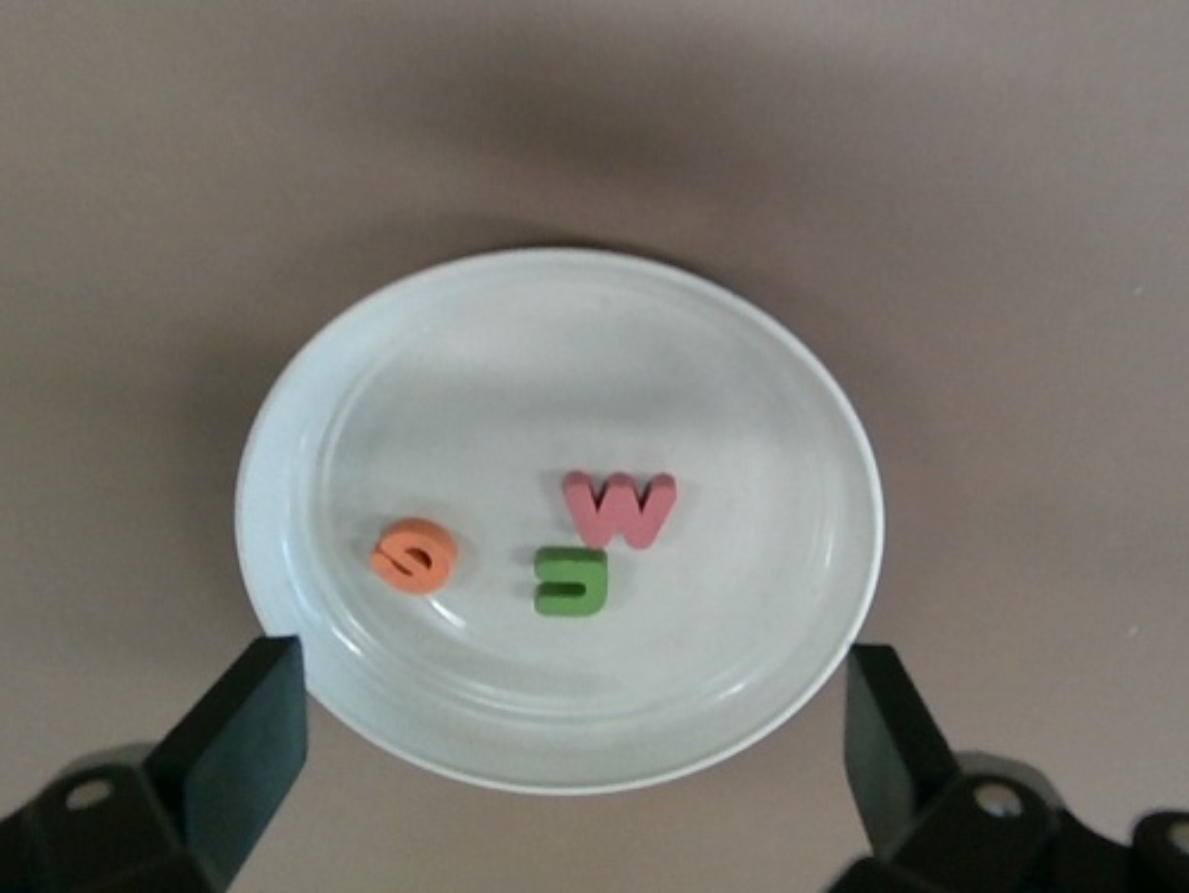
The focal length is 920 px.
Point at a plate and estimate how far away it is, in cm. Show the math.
Pixel: (487, 376)
Endpoints: (238, 521), (881, 521)
Size in pixels = 881 - 238 = 643 px
True size ~ 19.5 cm
Depth = focal length * true size / size in pixels = 920 * 19.5 / 643 = 27.9 cm
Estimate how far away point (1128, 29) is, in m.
0.253
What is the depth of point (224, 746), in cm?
12.0
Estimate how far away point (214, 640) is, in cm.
32.5
